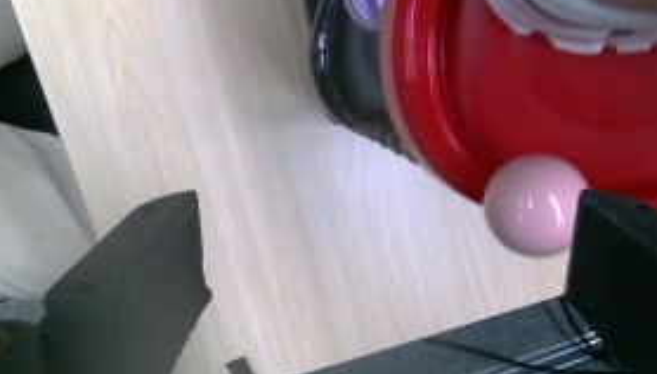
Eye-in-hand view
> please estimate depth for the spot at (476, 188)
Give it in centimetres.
17.6
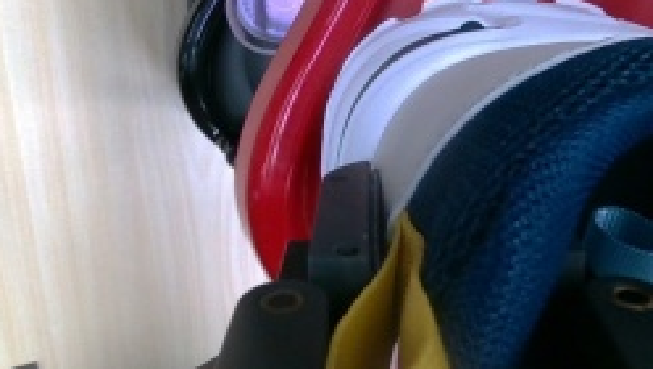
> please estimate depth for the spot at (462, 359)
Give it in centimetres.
7.1
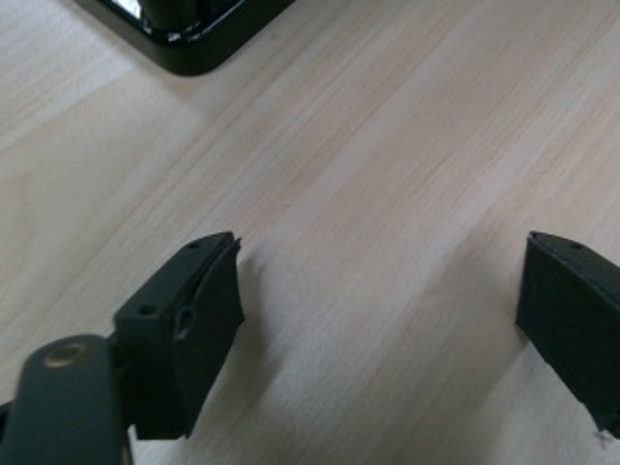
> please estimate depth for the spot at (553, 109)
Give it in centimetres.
12.2
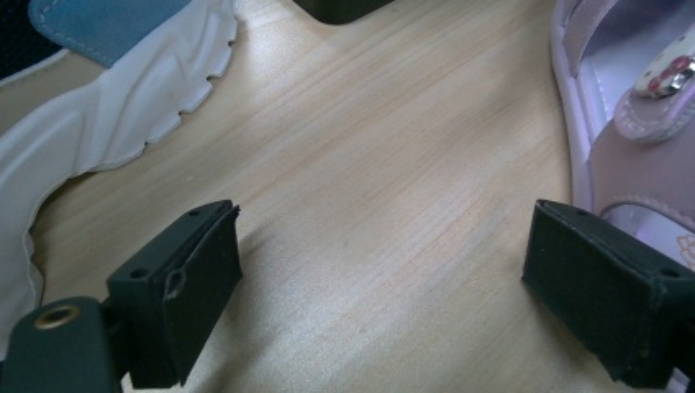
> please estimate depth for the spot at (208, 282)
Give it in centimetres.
7.4
